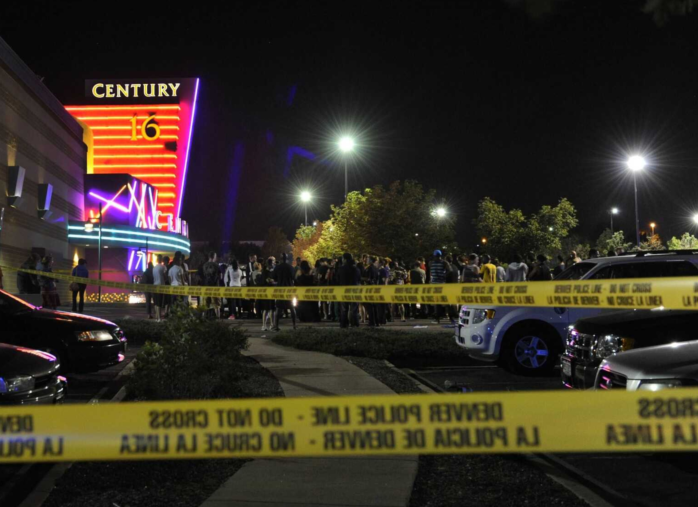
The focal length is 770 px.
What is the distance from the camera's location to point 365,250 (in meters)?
54.0

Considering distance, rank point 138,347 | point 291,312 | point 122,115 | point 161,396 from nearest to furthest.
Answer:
point 161,396, point 138,347, point 291,312, point 122,115

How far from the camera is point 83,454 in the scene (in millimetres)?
3189

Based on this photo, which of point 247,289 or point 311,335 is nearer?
point 247,289

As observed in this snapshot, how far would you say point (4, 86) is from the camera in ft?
98.9

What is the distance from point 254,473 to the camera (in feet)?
18.3

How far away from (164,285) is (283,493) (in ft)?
33.6

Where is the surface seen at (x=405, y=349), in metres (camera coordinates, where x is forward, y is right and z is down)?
(13.45, 0.98, 1.67)

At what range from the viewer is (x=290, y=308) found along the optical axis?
732 inches

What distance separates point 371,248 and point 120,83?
30411mm

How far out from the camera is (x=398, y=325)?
67.0ft

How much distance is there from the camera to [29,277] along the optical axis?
22661 mm

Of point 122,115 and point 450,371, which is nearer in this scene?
point 450,371

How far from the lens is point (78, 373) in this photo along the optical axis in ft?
33.4

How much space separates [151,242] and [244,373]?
53174 mm

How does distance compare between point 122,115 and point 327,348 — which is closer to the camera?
point 327,348

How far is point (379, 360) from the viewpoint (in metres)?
12.6

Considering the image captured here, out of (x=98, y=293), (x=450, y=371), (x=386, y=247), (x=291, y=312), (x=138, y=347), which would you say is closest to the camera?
(x=450, y=371)

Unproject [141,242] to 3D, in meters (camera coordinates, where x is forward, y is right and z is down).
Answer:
(57.62, -15.46, -0.85)

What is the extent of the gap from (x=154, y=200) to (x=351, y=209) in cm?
1841

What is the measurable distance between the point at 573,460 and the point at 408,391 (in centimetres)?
312

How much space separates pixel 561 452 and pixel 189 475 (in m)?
2.72

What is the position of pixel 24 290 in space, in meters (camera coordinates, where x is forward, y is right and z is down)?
(23.32, -9.80, 1.12)
